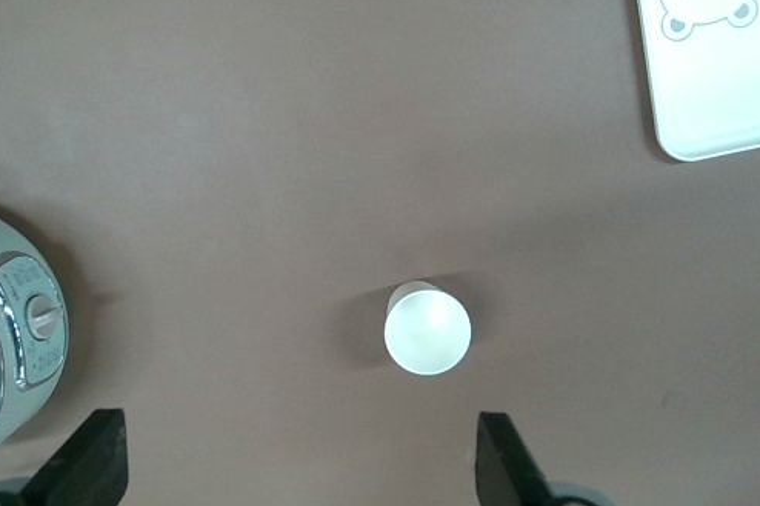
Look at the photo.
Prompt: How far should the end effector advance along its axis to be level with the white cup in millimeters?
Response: Looks like 357 millimeters.

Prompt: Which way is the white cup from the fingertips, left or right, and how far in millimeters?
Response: I'd say 89 millimeters to the right.

